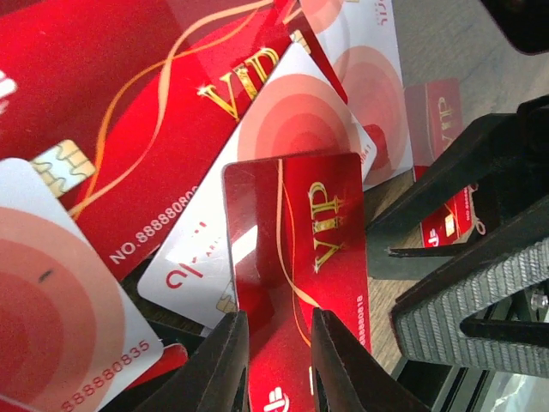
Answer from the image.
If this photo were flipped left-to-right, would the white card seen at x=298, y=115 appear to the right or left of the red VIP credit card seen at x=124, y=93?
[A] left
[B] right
A
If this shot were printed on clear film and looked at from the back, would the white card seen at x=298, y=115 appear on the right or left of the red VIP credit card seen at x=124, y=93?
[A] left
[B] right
A
